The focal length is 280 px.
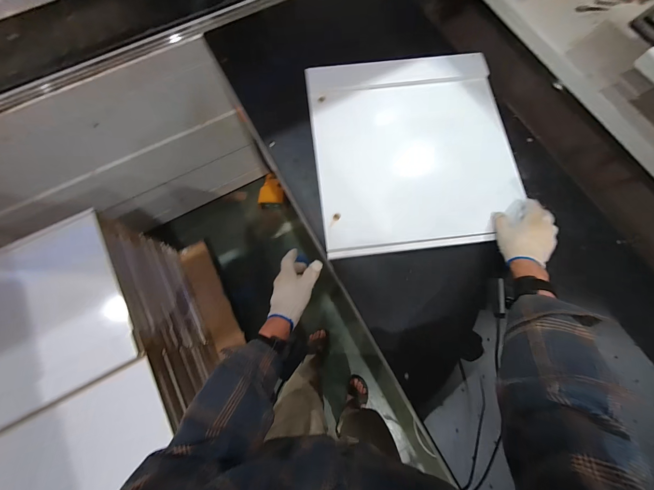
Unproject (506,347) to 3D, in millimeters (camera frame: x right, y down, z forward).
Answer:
(272, 156, 424)

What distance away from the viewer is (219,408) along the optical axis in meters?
0.41

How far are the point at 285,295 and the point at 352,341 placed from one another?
105.5 cm

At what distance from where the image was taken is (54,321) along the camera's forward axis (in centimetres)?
96.0

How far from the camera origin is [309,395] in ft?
2.46

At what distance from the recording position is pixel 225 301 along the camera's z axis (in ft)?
4.54

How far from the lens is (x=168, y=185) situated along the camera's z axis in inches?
53.91

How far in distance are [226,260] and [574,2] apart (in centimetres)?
162.0

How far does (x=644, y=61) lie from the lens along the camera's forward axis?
0.46 metres

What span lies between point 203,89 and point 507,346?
1206 millimetres

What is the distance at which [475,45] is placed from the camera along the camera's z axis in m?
0.95

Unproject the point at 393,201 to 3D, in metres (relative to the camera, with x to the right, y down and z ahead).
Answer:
(0.150, -0.099, 0.635)

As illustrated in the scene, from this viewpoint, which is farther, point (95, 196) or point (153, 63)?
point (95, 196)

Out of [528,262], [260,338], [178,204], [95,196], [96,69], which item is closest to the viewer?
[260,338]

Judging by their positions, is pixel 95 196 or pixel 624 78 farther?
pixel 95 196

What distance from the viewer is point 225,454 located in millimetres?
364

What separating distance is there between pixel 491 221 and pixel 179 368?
1036 millimetres

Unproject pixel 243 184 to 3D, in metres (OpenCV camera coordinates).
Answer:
(-0.457, -0.334, 1.542)

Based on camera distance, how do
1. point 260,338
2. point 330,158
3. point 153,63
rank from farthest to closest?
point 153,63, point 330,158, point 260,338

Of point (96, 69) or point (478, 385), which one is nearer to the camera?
point (478, 385)

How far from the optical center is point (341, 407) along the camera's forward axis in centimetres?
136.0

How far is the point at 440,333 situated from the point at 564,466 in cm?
31.6

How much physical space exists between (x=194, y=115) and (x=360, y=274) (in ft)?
3.18
